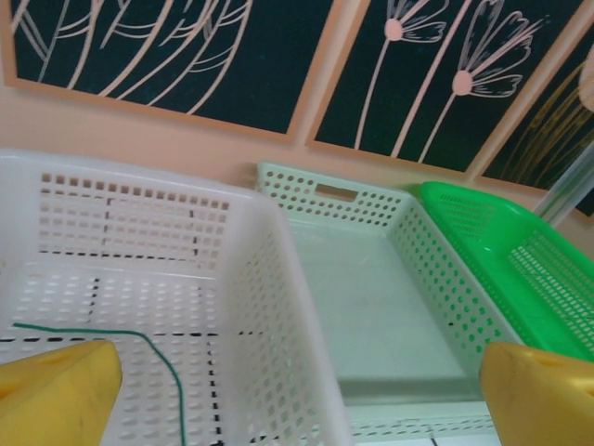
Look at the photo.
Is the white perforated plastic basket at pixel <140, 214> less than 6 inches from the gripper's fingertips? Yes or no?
no
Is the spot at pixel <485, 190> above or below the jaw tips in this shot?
above
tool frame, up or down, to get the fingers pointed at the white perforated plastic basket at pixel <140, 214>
down
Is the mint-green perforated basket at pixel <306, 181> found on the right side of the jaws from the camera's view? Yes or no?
yes
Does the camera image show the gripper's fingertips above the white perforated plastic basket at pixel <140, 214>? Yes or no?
no
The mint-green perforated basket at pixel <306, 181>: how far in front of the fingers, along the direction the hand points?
41.6 centimetres
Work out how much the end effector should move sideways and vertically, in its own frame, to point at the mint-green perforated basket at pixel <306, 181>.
1.2 centimetres right, 10.1 centimetres down
